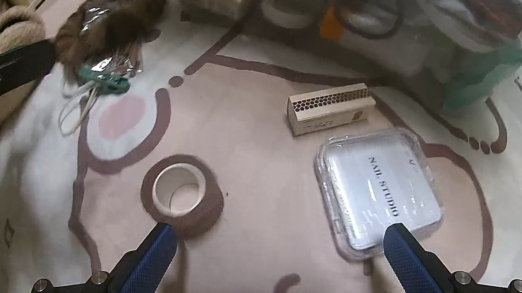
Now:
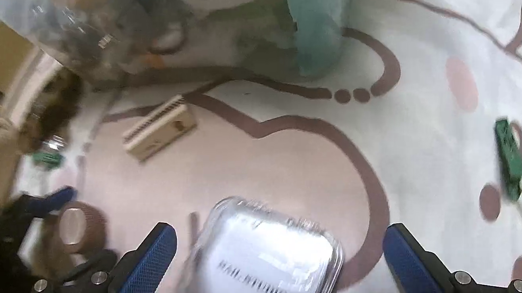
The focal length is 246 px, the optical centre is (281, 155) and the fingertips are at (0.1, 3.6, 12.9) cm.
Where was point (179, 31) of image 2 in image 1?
[384, 22]
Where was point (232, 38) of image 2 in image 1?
[423, 56]
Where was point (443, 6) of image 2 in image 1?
out of view
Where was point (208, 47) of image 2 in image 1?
[399, 52]
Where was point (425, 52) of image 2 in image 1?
[520, 129]
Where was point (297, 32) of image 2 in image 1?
[475, 86]
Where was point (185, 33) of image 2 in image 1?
[395, 29]
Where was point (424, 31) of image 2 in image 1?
[520, 111]
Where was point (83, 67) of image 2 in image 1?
out of view
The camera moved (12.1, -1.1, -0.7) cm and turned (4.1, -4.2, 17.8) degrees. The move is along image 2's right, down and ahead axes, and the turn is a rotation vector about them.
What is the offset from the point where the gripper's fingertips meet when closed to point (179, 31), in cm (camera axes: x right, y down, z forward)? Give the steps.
In image 1: (384, 22)
Lens distortion: too large to triangulate
Estimated depth ~ 14.0 cm
Right of the camera ~ -6.9 cm
Down from the camera ~ -8.3 cm
Offset = (right, down, depth) - fingertips = (-6.9, -8.3, 14.0) - (0.1, 3.6, 12.9) = (-7.0, -11.9, 1.1) cm
Between the fingers? no
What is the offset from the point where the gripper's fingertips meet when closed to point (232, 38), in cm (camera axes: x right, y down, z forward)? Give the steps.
In image 1: (423, 56)
Lens distortion: too large to triangulate
Estimated depth ~ 14.2 cm
Right of the camera ~ -3.2 cm
Down from the camera ~ -7.5 cm
Offset = (right, down, depth) - fingertips = (-3.2, -7.5, 14.2) - (0.1, 3.6, 12.9) = (-3.3, -11.1, 1.3) cm
Between the fingers? no
